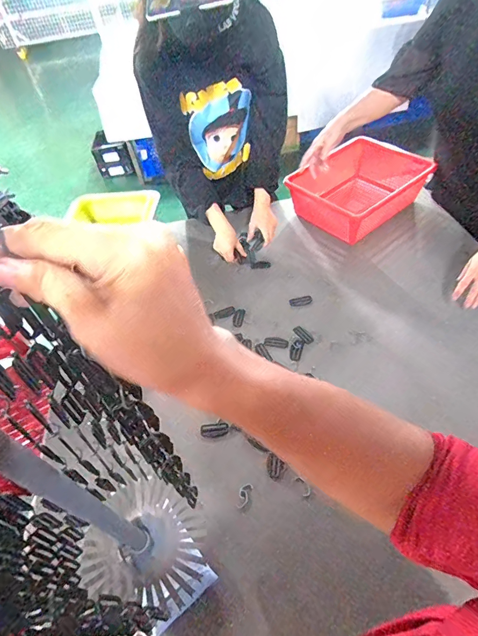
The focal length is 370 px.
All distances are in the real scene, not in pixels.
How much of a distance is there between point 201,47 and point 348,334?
0.759 metres

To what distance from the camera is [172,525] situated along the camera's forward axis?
624mm

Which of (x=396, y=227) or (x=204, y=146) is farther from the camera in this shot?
(x=396, y=227)

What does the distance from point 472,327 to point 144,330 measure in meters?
0.981

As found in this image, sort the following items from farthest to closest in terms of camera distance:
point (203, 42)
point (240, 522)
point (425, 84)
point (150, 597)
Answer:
point (425, 84) > point (203, 42) > point (240, 522) > point (150, 597)

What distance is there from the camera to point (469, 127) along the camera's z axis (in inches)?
39.49

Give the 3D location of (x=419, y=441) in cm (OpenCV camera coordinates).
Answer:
(13.0, 8.9, 26.8)

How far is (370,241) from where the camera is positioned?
44.70 inches

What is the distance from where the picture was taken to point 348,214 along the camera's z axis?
108.7 cm

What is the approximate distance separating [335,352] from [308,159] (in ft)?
1.827

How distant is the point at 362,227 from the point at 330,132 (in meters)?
0.290

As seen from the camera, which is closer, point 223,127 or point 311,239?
point 223,127

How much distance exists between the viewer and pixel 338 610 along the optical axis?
0.596 m

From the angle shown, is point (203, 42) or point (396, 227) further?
point (396, 227)

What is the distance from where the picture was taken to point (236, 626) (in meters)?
0.600

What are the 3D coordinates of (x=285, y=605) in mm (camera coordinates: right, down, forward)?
(77, 474, 612)

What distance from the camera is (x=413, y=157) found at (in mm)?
1276

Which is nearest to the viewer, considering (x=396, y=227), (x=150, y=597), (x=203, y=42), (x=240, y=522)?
(x=150, y=597)

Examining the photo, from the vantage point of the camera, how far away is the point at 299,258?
1131 mm

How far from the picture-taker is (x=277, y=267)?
1.147 metres

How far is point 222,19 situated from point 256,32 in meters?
0.097

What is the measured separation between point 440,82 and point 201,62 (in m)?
0.615

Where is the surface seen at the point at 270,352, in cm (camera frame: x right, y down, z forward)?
(7.9, 8.4, 91.9)
